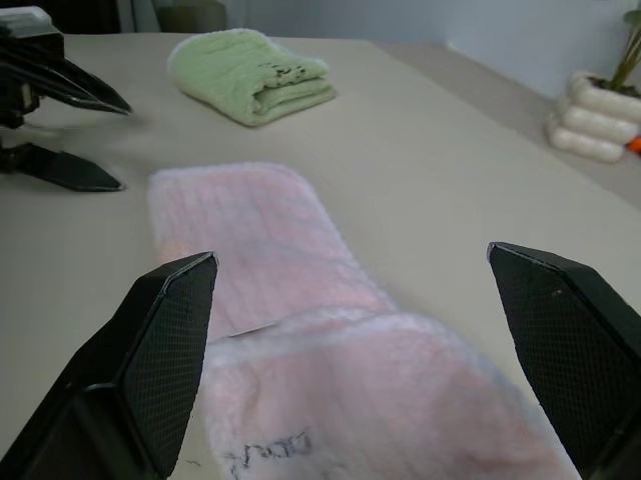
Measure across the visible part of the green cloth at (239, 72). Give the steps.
True span ≈ 15.5 cm
Edges: (178, 45), (311, 105)
Span in pixels = √((311 − 178)² + (105 − 45)²) = 146 px
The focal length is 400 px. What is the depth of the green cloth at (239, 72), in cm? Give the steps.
Depth = focal length × true span ÷ span in pixels = 400 × 15.5 ÷ 146 = 42.5 cm
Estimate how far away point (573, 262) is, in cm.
7.9
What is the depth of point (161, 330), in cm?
6.8
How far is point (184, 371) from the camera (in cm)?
7.6
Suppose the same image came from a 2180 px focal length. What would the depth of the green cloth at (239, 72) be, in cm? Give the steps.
Depth = focal length × true span ÷ span in pixels = 2180 × 15.5 ÷ 146 = 231.4 cm
